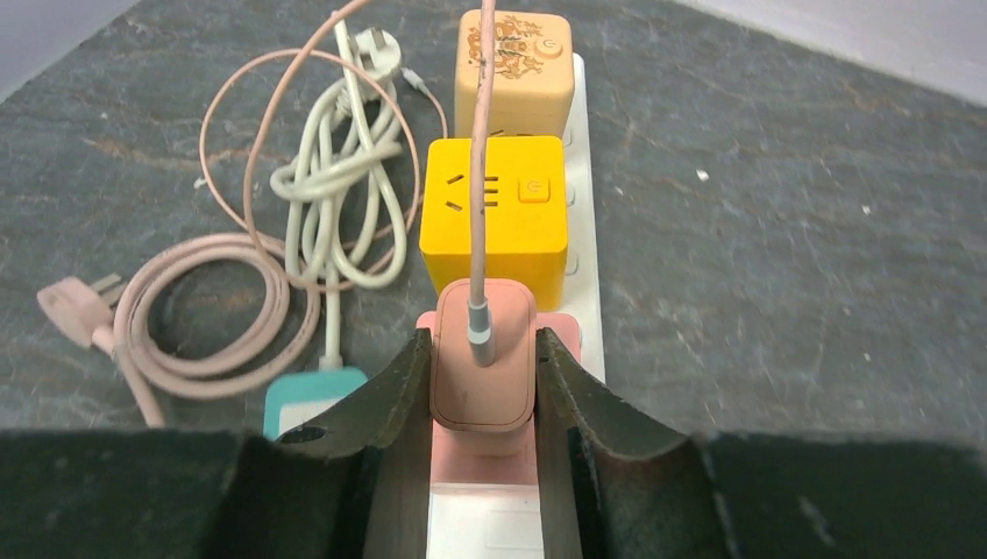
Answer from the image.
Q: For someone standing across from the camera and looking straight back at it, is the plug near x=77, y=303 to the right or left of the teal power strip?
A: Right
Q: If this image were projected onto a thin translucent screen, which side of the teal power strip would the plug seem to be on, left or right, to someone standing beside the projector?
A: Left
